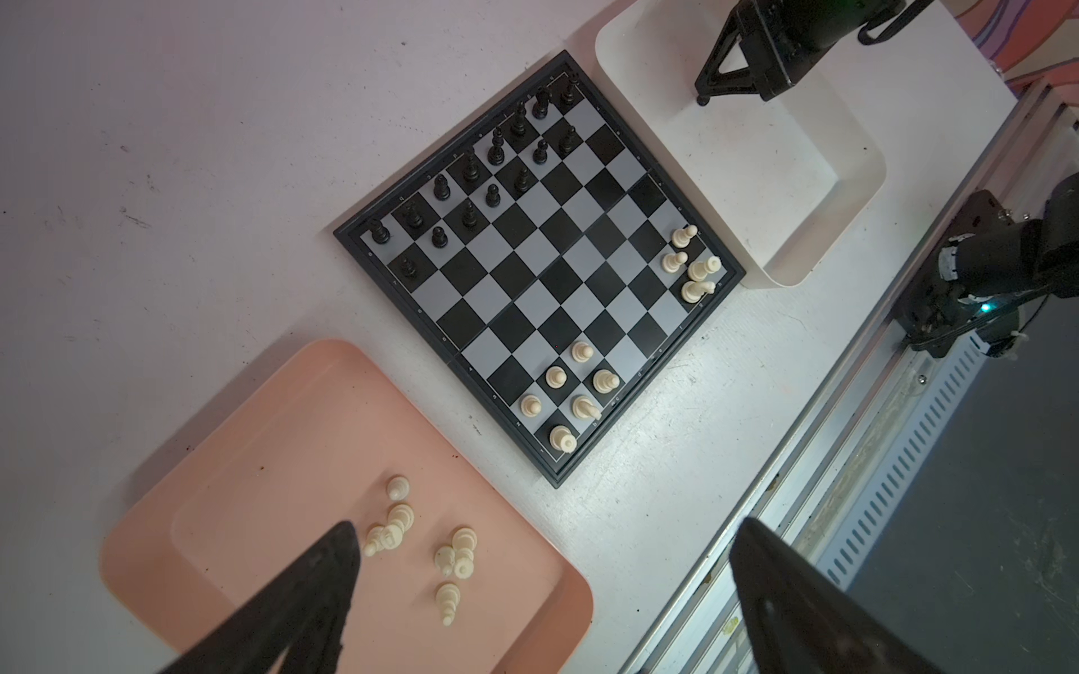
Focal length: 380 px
Suppose the image is mirrored across its horizontal midline. Is the white tray at (x=777, y=167) then right or left of centre?
Answer:
right
To put the pink tray at (x=298, y=461) dead centre, is aiming the camera a bit more to the left the correct fix?
Answer:
yes
